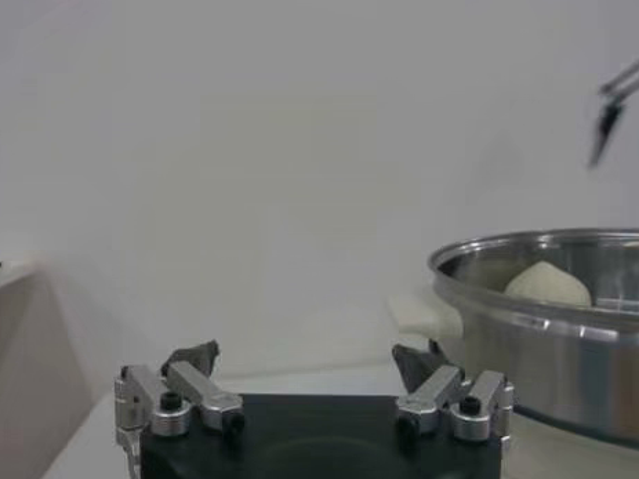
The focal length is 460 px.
the point at column 483, row 178 depth (from camera):
26.8 inches
further back: the point at column 108, row 253 or the point at column 614, row 380:
The point at column 108, row 253
farther from lens, the point at column 515, row 286 or the point at column 530, row 18:
The point at column 530, row 18
the point at column 284, row 258–the point at column 359, row 326 distance:
6.1 inches
the point at column 284, row 258 z distance from camera:
26.5 inches
est. distance the point at column 614, row 380 to the point at column 515, row 286:
7.9 inches
